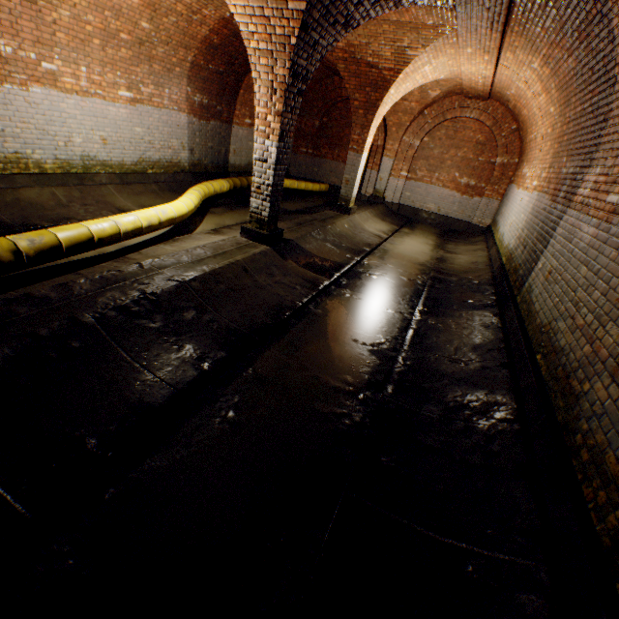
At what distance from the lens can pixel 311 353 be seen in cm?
413

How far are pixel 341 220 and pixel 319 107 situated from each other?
7.88 metres

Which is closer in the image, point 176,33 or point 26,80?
point 26,80

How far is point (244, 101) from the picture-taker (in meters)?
11.0

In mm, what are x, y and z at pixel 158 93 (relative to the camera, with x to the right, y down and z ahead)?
(-4008, -5724, 8195)

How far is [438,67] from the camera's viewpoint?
8.22 metres

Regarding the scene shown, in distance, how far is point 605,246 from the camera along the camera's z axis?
122 inches

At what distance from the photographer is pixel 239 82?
10297 millimetres

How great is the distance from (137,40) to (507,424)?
10.2 meters

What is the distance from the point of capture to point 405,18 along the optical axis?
622 centimetres

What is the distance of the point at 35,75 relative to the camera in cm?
596

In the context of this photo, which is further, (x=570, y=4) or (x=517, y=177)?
(x=517, y=177)

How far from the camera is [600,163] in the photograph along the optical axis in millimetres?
3941

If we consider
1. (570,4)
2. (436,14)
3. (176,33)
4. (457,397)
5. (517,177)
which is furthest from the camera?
(517,177)

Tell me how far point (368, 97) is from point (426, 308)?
6451 mm

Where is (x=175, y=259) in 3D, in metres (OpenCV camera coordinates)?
(-2.04, -0.76, 4.72)

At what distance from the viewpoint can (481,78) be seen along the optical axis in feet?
28.4

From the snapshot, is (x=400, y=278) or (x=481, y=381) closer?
(x=481, y=381)

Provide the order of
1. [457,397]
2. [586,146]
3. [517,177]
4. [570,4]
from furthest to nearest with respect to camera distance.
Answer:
[517,177] > [586,146] > [570,4] > [457,397]

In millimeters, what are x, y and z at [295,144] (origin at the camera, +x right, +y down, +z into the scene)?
(-675, -7934, 14891)

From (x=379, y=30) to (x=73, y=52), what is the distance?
21.2 feet

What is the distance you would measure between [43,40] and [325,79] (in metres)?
10.4

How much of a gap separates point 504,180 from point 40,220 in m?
14.4
